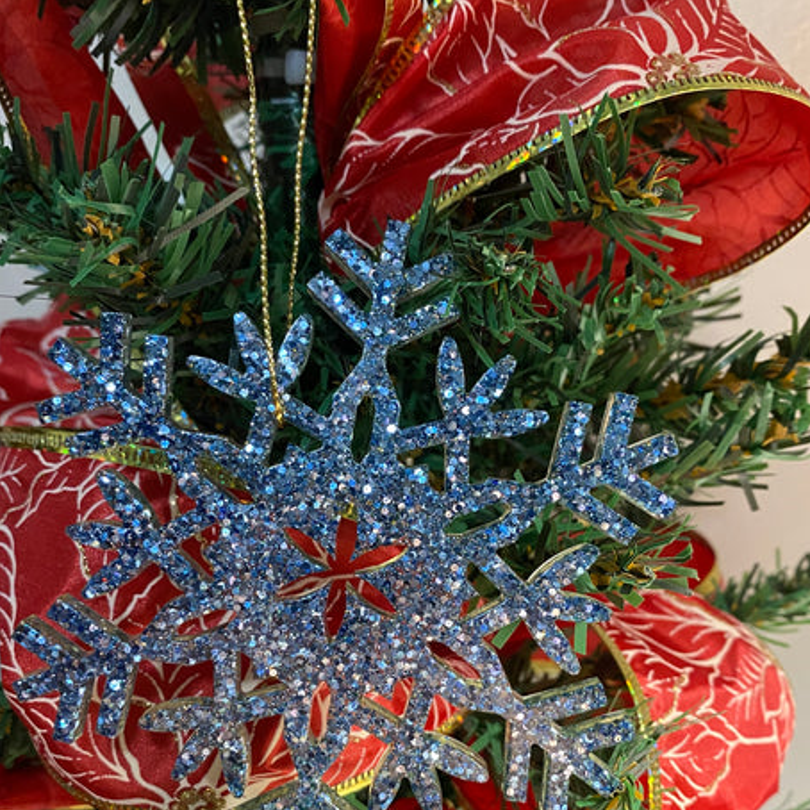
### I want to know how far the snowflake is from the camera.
It's roughly 268 millimeters from the lens.

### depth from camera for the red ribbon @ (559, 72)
Roughly 262 millimeters.

